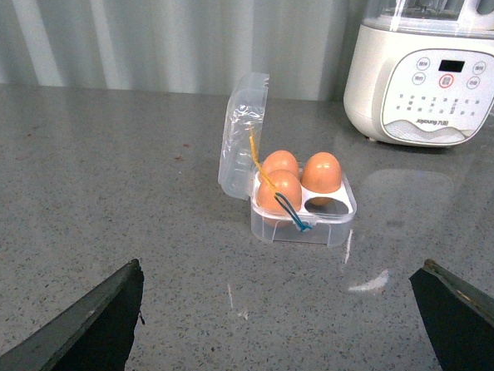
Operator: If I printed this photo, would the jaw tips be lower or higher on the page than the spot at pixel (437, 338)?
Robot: In the photo, the jaw tips appear higher than the spot at pixel (437, 338).
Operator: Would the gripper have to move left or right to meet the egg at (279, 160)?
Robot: The egg at (279, 160)? right.
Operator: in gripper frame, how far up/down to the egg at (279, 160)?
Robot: Move 61 mm down.
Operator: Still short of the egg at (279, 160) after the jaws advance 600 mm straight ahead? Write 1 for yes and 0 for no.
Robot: 0
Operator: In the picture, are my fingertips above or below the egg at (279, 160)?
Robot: The fingertips appear below the egg at (279, 160) in the picture.
